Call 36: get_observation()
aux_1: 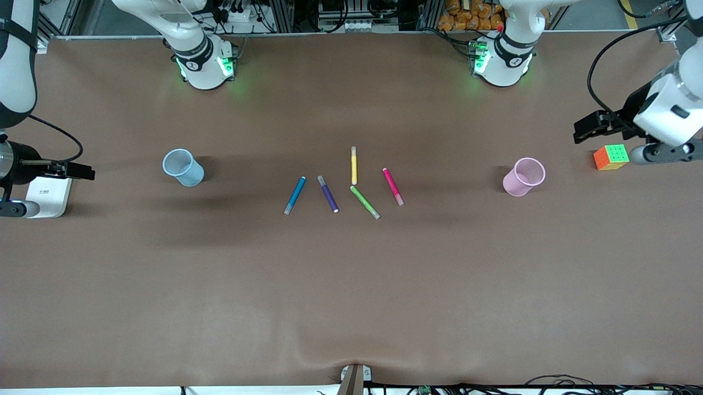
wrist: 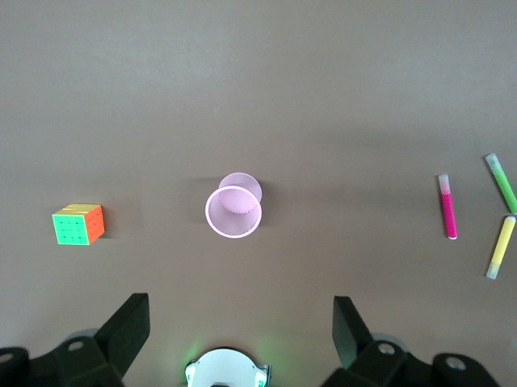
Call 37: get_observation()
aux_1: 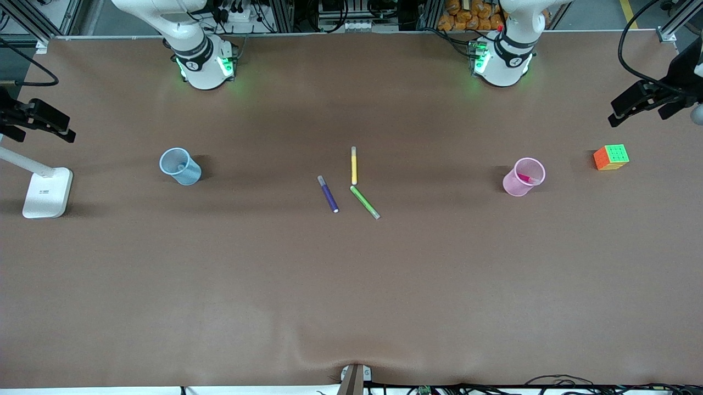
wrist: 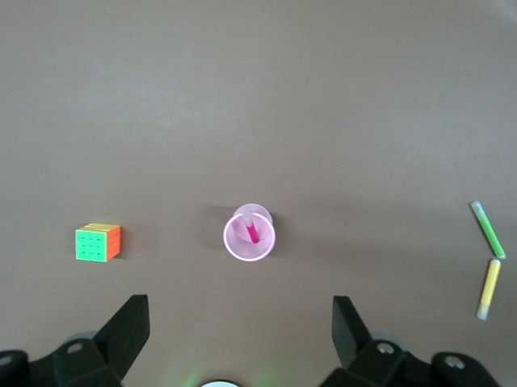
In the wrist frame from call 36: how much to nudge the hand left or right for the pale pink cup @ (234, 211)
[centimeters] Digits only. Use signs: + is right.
-4.0

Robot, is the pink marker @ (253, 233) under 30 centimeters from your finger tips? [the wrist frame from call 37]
No.

